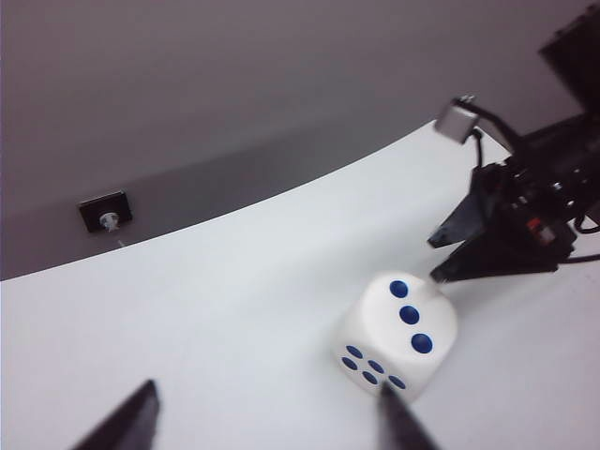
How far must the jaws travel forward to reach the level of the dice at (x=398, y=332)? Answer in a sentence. Along where the gripper points, the separation between its tips and the dice at (x=398, y=332) is 7.2 inches.
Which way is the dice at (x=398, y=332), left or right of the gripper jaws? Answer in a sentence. The dice at (x=398, y=332) lies to the gripper's right.
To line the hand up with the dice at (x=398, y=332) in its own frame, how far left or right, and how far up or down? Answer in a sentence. To center the dice at (x=398, y=332) on the tool axis, the gripper moves 3.0 inches right and 5.9 inches down.
